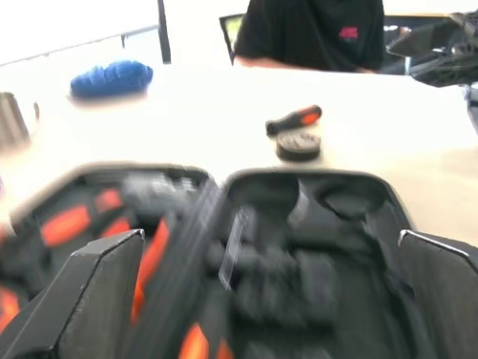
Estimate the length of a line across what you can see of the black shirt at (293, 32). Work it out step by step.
True span ~ 41.3 cm
Endpoints: (239, 32), (383, 32)
Span in pixels = 383 - 239 = 144 px
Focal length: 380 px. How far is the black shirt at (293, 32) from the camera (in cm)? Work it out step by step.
Distance from the camera = focal length * true span / span in pixels = 380 * 41.3 / 144 = 109.0 cm
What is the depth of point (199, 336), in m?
0.195
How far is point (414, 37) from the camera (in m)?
0.381
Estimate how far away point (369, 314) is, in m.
0.214
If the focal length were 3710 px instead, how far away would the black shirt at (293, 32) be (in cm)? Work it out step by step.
Distance from the camera = focal length * true span / span in pixels = 3710 * 41.3 / 144 = 1064.0 cm
